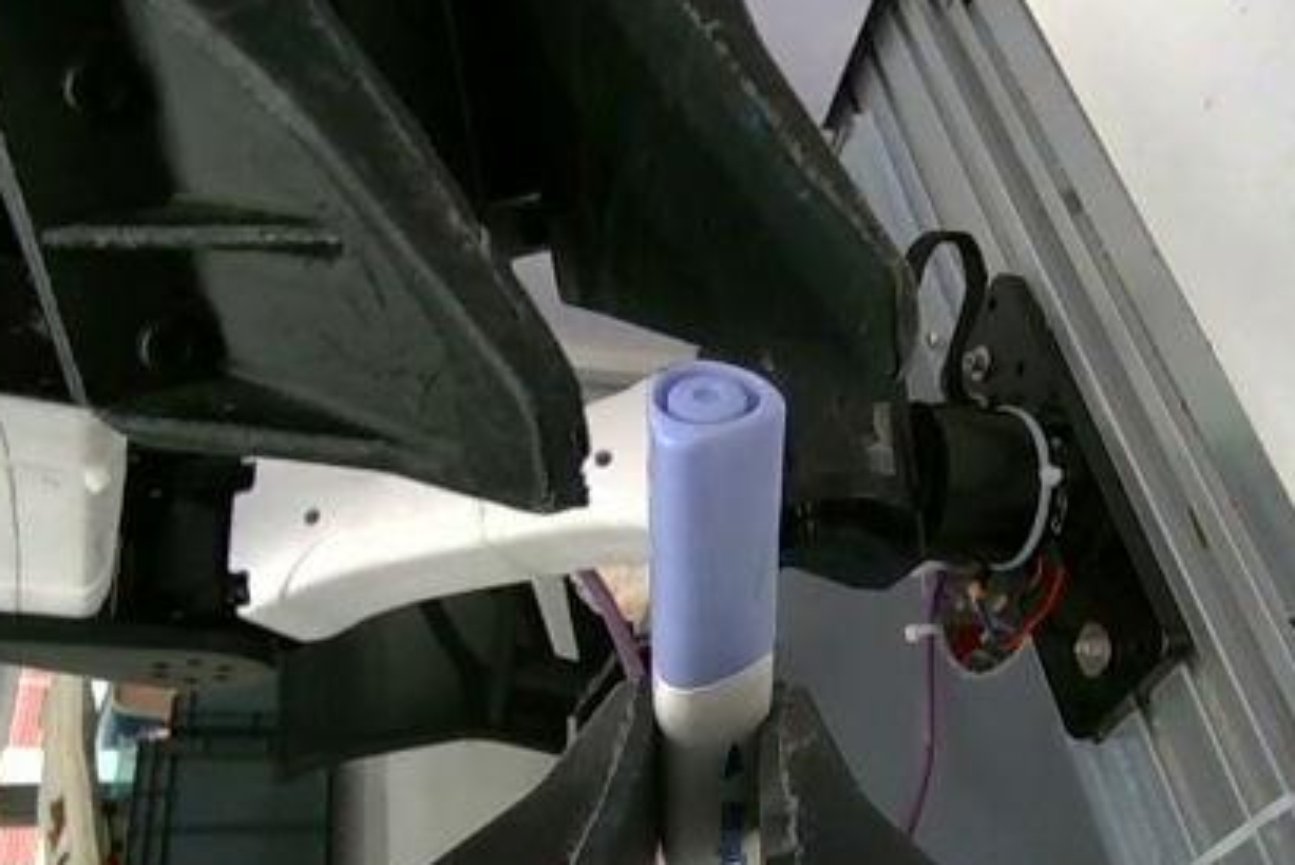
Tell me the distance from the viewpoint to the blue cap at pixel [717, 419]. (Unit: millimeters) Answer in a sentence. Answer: Seen from the camera, the blue cap at pixel [717, 419] lies at a depth of 105 millimeters.
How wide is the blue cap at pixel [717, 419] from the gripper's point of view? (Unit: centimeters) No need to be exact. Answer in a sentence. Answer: Width-wise, the blue cap at pixel [717, 419] comes in at 1 centimeter.
